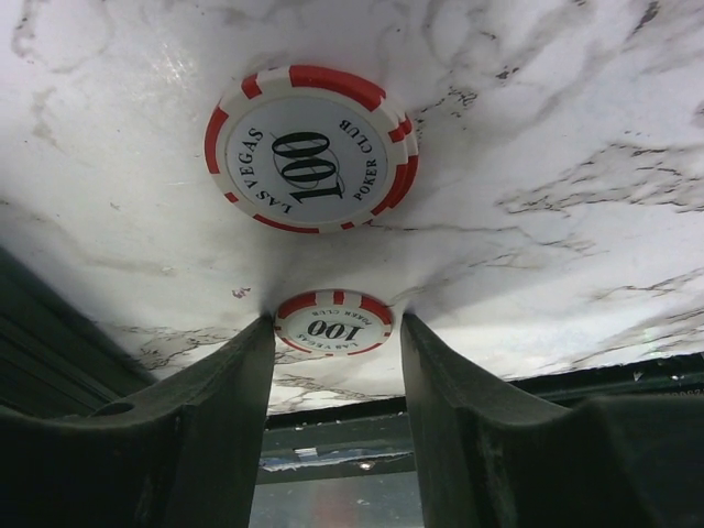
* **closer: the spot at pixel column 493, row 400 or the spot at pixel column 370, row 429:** The spot at pixel column 493, row 400.
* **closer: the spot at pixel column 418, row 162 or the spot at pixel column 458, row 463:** The spot at pixel column 458, row 463.
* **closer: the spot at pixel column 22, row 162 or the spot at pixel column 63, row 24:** The spot at pixel column 63, row 24.
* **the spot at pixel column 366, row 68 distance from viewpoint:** 7.6 cm.
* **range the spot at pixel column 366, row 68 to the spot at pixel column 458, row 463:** 6.7 cm.
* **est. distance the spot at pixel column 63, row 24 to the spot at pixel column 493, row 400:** 9.5 cm.
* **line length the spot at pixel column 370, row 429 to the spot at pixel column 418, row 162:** 20.3 cm.
